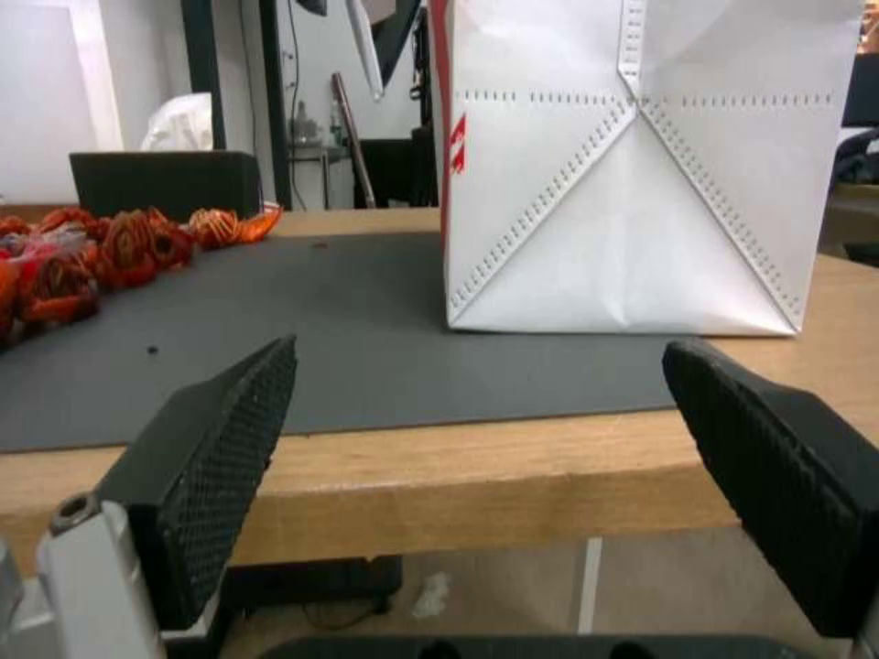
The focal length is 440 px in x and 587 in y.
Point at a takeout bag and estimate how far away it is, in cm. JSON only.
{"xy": [623, 183], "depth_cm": 23.3}
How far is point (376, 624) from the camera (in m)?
1.087
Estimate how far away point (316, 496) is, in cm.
14.5
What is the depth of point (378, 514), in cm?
14.7
